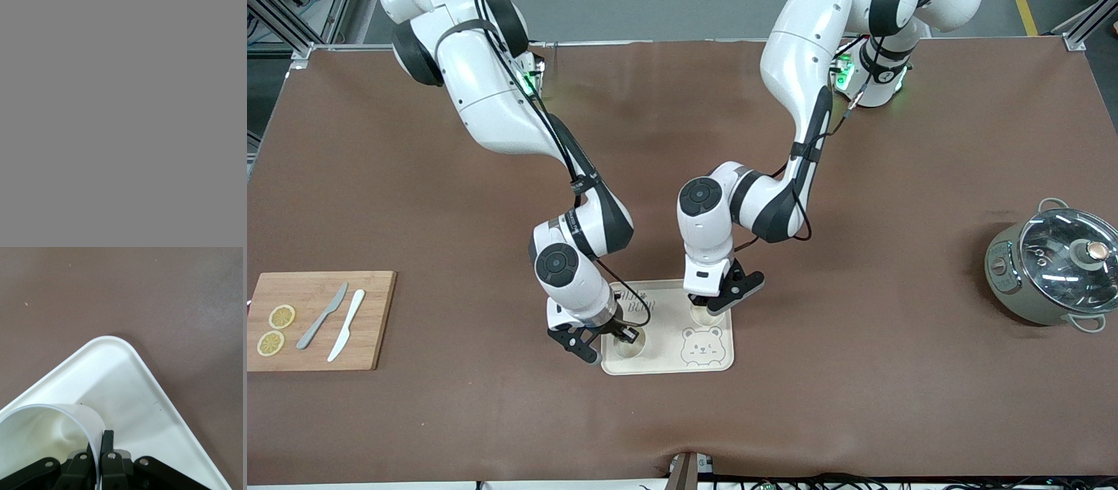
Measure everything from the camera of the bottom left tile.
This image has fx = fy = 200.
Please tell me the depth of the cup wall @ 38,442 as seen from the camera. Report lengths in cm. It's roughly 16.9 centimetres from the lens.
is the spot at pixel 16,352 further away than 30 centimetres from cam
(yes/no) no
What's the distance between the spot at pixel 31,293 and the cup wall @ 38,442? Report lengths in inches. Looks like 6.3 inches.
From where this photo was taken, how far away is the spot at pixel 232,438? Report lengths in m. It's about 0.184 metres away.
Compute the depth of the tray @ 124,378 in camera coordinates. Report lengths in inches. About 7.8 inches.
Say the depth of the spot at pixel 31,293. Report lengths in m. About 0.215 metres.
